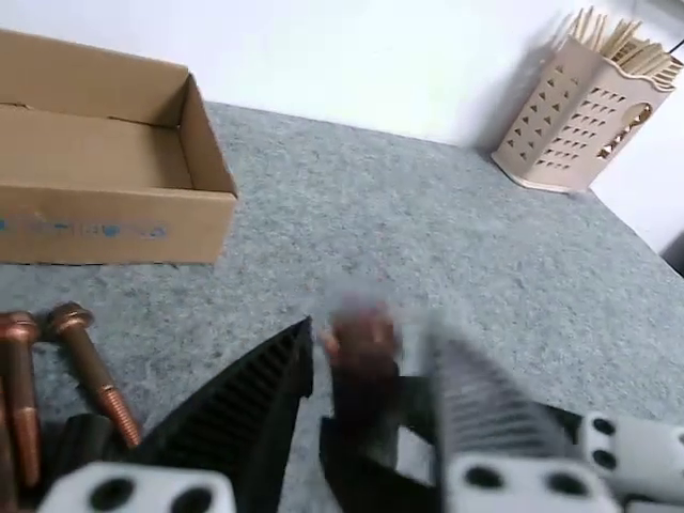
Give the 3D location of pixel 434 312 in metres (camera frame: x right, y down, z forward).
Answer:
(0.064, 0.039, 0.337)

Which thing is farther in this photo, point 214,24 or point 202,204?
point 214,24

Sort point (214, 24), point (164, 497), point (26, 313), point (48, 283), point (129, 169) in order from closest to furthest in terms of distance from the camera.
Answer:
1. point (164, 497)
2. point (26, 313)
3. point (48, 283)
4. point (129, 169)
5. point (214, 24)

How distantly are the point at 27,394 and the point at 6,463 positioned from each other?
2.8 centimetres

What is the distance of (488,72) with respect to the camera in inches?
21.98

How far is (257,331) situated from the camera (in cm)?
26.6

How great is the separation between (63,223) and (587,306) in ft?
1.357

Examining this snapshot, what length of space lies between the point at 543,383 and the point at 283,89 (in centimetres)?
34.1

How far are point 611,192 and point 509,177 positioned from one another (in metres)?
0.321

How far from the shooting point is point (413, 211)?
441mm

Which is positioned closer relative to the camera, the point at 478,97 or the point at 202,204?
the point at 202,204

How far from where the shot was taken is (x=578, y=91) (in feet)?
1.826

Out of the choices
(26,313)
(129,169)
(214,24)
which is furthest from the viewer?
(214,24)

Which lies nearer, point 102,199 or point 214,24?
point 102,199

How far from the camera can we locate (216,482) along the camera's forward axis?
0.238 ft

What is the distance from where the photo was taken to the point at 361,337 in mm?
119

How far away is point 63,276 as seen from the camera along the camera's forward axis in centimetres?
24.3

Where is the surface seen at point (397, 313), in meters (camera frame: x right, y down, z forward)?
(0.036, 0.038, 0.319)

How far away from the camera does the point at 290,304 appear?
0.291 metres

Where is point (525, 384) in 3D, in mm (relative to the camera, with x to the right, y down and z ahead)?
(121, 85, 321)

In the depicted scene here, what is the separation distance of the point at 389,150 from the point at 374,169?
0.199ft

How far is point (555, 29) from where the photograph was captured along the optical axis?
55.4 centimetres

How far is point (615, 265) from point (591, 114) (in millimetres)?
182
